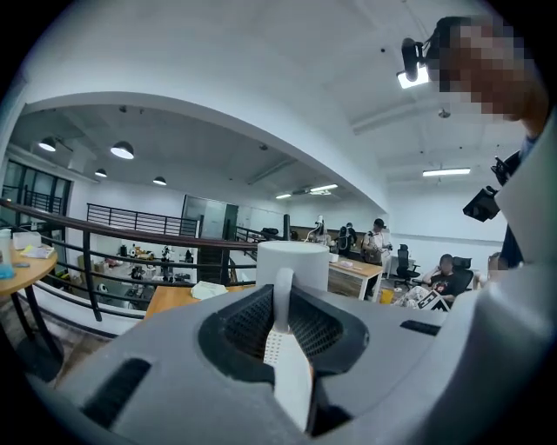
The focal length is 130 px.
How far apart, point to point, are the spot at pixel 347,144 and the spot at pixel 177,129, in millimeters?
4112 mm
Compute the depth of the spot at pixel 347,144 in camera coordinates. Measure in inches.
85.0 in
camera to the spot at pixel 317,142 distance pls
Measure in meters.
1.638 m
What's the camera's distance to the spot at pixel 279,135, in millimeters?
1281 mm
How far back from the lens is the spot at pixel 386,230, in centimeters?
360.5 cm
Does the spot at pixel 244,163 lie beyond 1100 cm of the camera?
No
